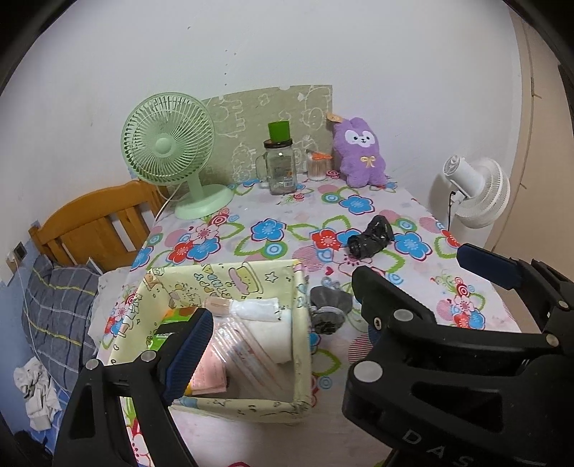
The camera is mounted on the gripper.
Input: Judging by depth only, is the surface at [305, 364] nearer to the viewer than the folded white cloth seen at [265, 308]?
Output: yes
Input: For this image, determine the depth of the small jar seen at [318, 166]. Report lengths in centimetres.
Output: 57.7 cm or so.
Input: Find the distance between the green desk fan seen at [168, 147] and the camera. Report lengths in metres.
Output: Depth: 0.351 m.
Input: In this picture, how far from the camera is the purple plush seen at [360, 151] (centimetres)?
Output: 52.0 cm, roughly.
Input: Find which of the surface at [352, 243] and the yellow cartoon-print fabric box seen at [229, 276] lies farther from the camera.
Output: That's the surface at [352, 243].
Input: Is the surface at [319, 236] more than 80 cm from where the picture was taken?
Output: no
